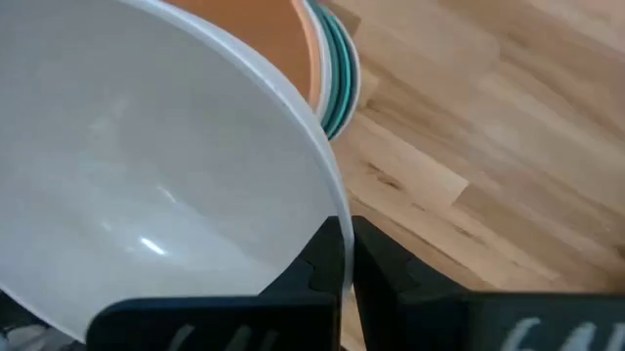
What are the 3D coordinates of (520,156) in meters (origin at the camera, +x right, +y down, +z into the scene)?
(0.206, -0.021, 0.320)

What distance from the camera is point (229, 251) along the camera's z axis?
0.14 metres

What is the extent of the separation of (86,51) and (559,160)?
37.6cm

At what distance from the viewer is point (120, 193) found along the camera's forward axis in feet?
0.45

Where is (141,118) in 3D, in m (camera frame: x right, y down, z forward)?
(-0.070, -0.023, 0.125)

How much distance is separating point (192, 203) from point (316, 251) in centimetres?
8.3

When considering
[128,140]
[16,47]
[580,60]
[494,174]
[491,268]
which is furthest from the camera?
[491,268]

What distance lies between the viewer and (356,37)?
1.122ft

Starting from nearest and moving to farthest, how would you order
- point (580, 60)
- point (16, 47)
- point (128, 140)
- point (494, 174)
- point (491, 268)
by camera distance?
1. point (16, 47)
2. point (128, 140)
3. point (580, 60)
4. point (494, 174)
5. point (491, 268)

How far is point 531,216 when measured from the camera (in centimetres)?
33.3

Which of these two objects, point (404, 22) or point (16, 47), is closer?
point (16, 47)

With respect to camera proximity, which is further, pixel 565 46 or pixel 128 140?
pixel 565 46

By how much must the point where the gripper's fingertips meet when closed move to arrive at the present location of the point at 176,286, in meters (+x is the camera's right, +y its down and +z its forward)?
(-0.073, 0.030, 0.030)

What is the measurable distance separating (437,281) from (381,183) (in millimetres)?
325

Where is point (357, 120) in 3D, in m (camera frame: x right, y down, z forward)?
(0.047, -0.066, 0.370)

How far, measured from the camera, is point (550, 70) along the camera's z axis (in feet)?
0.95

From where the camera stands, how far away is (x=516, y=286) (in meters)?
0.36

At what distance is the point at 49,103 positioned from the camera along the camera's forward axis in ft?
0.38

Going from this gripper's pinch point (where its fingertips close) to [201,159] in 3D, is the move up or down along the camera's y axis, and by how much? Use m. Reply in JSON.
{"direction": "up", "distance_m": 0.026}

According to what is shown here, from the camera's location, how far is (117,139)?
0.423 ft

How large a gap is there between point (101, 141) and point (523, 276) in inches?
16.27

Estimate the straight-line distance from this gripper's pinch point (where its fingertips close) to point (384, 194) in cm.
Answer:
28.6

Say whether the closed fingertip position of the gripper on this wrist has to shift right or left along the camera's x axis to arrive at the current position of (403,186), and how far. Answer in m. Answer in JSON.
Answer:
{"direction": "right", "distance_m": 0.091}

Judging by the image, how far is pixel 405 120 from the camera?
0.35 m

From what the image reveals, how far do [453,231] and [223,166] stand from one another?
31.8cm

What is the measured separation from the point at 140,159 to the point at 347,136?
27.3 cm

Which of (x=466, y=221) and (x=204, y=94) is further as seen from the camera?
(x=466, y=221)
